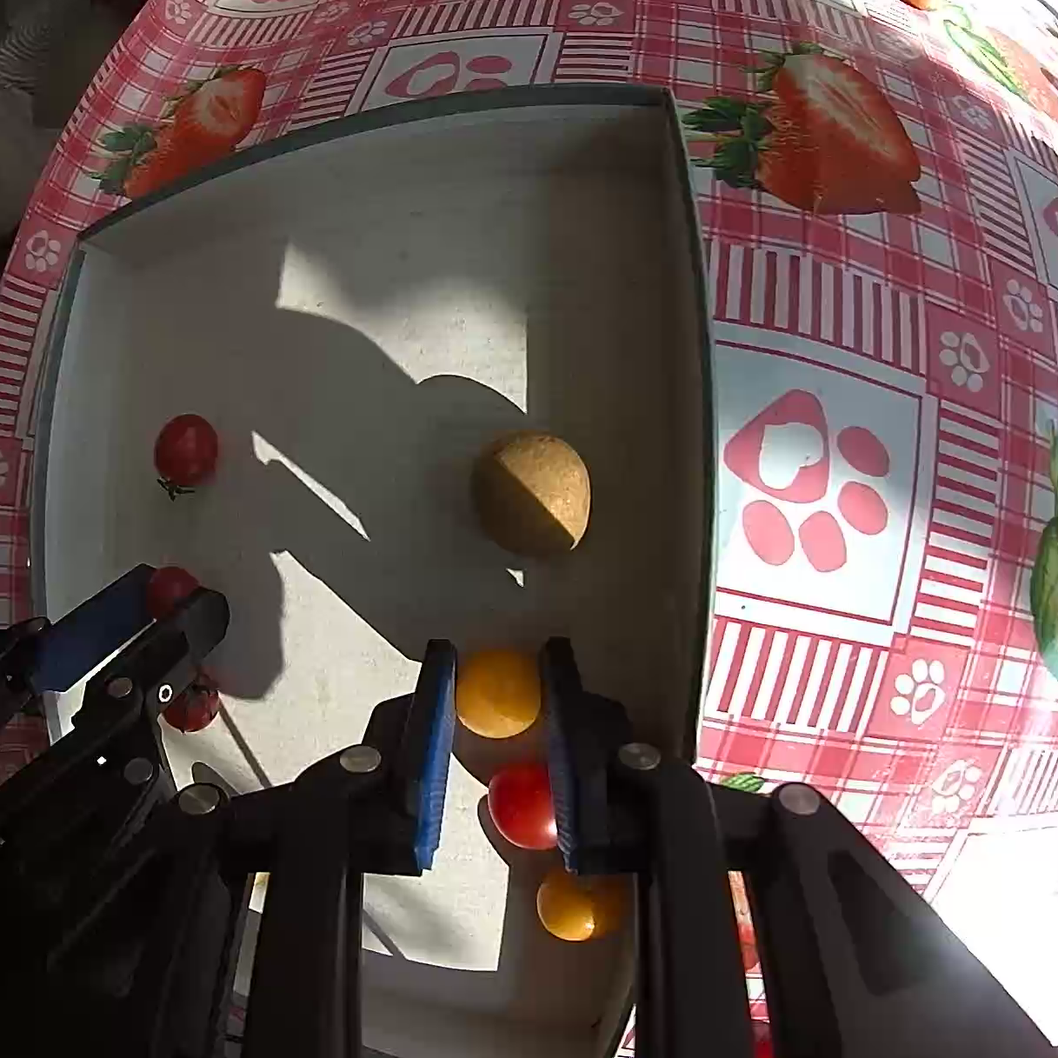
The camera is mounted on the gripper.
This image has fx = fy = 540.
To move the glossy strawberry-print cloth located at (910, 385) farther from the frame's centre, would a left or right pan of the camera help? -> left
If a spotlight crossed the photo starting at the left edge, would it light the glossy strawberry-print cloth located at (910, 385) after or before lighting the centre? -> after
